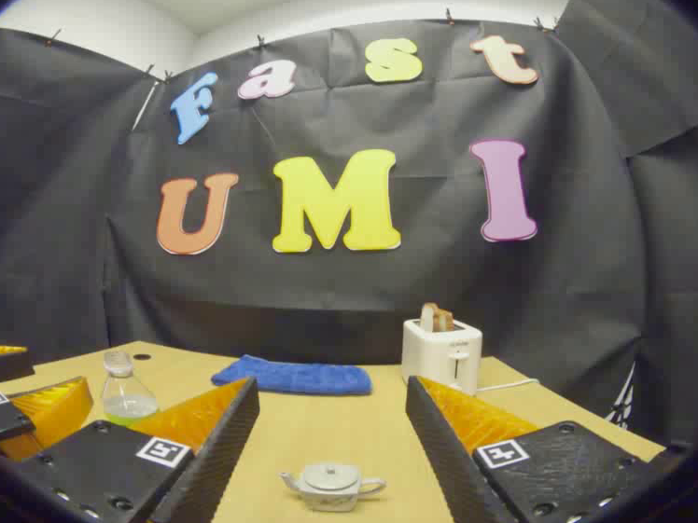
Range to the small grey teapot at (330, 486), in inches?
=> About 8.7 in.
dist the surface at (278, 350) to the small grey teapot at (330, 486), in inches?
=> About 26.9 in.
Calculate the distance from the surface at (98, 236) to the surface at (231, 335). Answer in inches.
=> About 31.9 in.
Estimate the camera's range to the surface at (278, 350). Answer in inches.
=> About 34.3 in.
